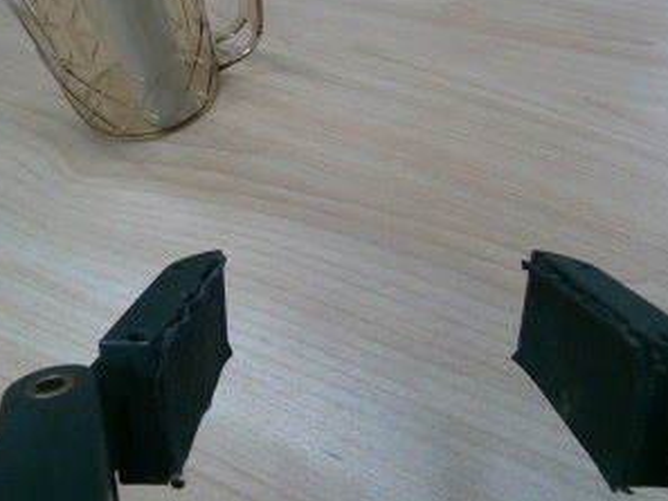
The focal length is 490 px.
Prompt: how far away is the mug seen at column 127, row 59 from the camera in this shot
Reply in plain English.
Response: The scene depth at the mug seen at column 127, row 59 is 19.6 cm.

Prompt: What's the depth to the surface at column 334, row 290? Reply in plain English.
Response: Along the camera's viewing axis, the surface at column 334, row 290 is 17.5 cm out.

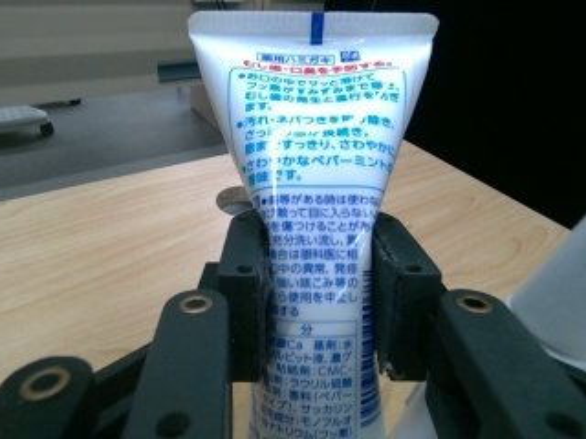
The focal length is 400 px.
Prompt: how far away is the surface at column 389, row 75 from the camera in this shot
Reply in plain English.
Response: The scene depth at the surface at column 389, row 75 is 9.4 cm.

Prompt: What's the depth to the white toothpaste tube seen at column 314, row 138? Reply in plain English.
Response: Along the camera's viewing axis, the white toothpaste tube seen at column 314, row 138 is 9.0 cm out.

